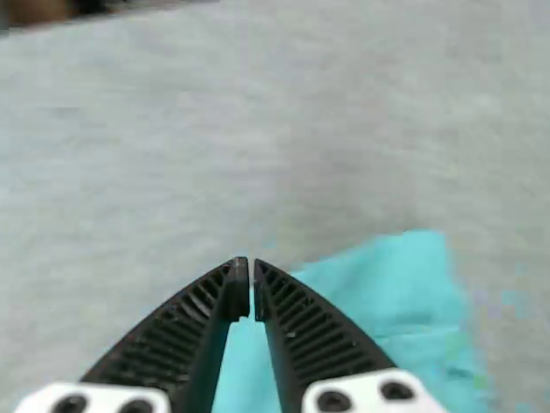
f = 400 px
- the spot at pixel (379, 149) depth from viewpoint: 311 mm
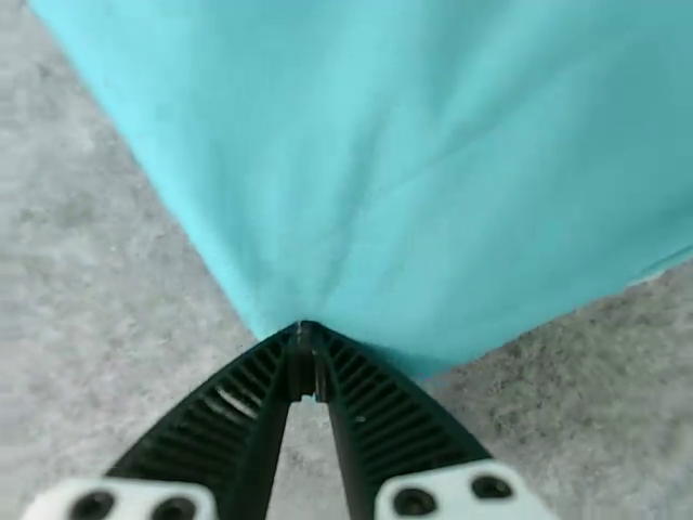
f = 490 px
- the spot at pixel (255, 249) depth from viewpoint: 123 mm
